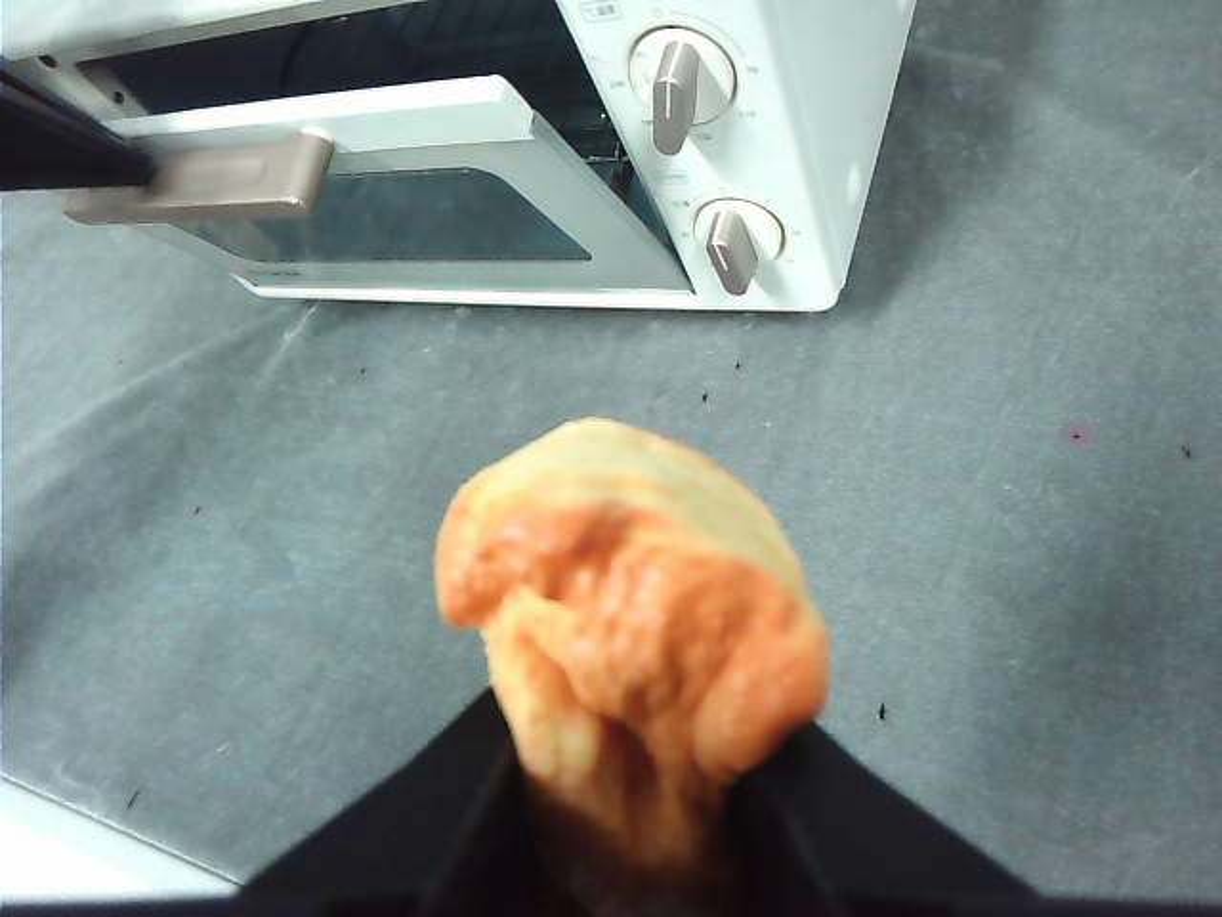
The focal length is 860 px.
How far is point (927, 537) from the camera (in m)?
0.337
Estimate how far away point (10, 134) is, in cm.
31.5
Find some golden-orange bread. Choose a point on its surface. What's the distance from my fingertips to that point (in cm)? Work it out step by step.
Where the fingertips would meet: pixel (633, 662), depth ~ 12.3 cm
Golden-orange bread: pixel (631, 583), depth ~ 8.0 cm
Forward = object depth - fingertip depth = 8.0 - 12.3 = -4.3 cm
Right of the fingertips ~ -0.1 cm
Down from the fingertips ~ -1.8 cm
Straight-line distance = sqrt(forward**2 + right**2 + down**2) = sqrt((-4.3)**2 + (-0.1)**2 + (-1.8)**2) = 4.7 cm
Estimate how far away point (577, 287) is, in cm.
42.4
